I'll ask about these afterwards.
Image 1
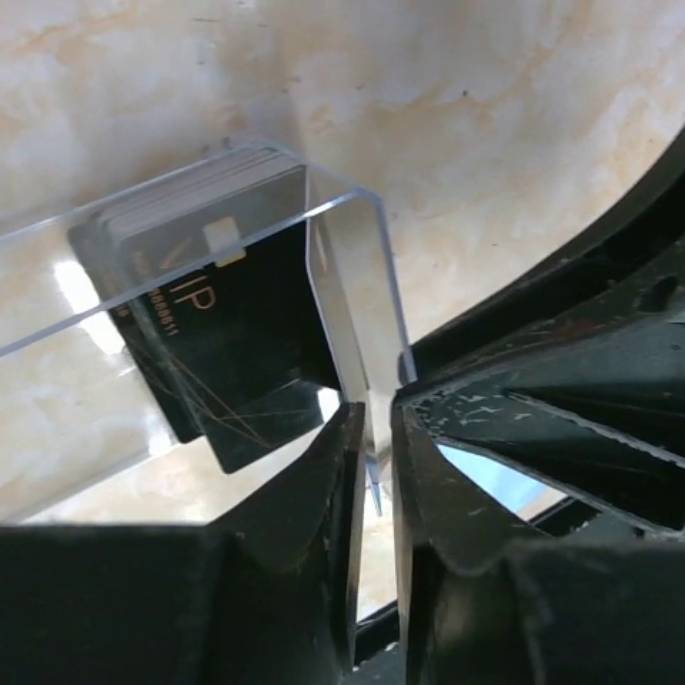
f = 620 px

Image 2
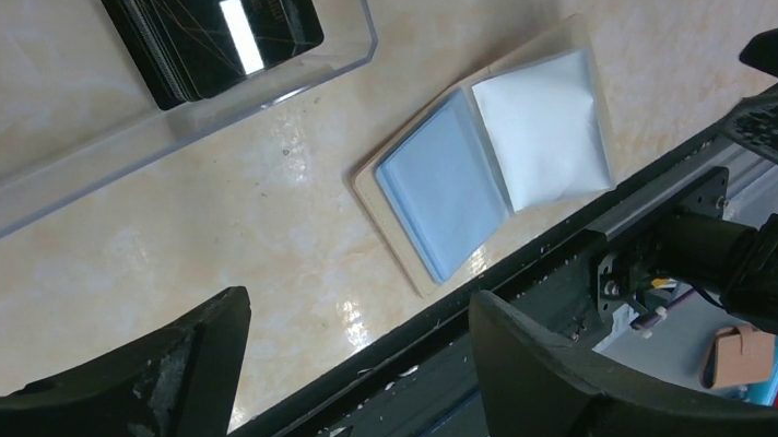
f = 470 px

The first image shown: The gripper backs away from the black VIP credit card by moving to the right.
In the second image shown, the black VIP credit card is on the left.
